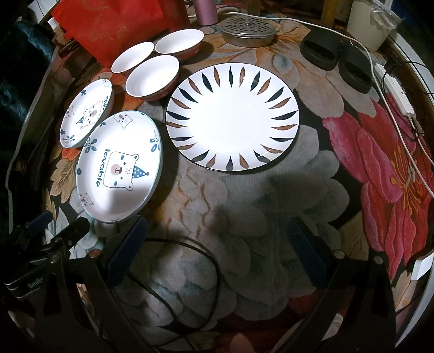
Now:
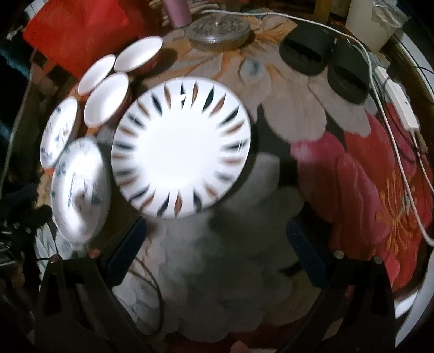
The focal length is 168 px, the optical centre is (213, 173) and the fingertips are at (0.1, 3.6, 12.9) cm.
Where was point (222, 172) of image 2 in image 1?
[277, 137]
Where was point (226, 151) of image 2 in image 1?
[278, 121]
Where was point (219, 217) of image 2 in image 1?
[278, 175]
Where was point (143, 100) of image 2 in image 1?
[193, 78]
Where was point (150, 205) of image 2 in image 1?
[214, 166]
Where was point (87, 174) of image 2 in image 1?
[127, 148]
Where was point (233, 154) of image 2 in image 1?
[284, 122]
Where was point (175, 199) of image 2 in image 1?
[238, 160]
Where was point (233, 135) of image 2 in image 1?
[281, 109]
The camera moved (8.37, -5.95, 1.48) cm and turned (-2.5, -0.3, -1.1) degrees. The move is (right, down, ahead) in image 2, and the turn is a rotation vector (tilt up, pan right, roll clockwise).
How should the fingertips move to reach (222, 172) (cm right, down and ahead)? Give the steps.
Match in image 1: (277, 137)
Lens distortion: too large to triangulate
Depth ≈ 20.3 cm
Right of the camera = (x - centre x) · depth / focal length = (222 - 213) · 20.3 / 168 = 1.1 cm
Down from the camera = (y - centre y) · depth / focal length = (172 - 173) · 20.3 / 168 = -0.1 cm
From the fingertips = (right, down, depth) - fingertips = (1.1, -0.1, 20.3) - (0.1, 3.6, 12.9) = (1.0, -3.7, 7.4) cm
Would closing now pinch that exact spot? no
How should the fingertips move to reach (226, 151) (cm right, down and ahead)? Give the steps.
Match in image 1: (278, 121)
Lens distortion: too large to triangulate
Depth ≈ 21.2 cm
Right of the camera = (x - centre x) · depth / focal length = (226 - 213) · 21.2 / 168 = 1.6 cm
Down from the camera = (y - centre y) · depth / focal length = (151 - 173) · 21.2 / 168 = -2.8 cm
From the fingertips = (right, down, depth) - fingertips = (1.6, -2.8, 21.2) - (0.1, 3.6, 12.9) = (1.5, -6.4, 8.3) cm
Would closing now pinch that exact spot? no
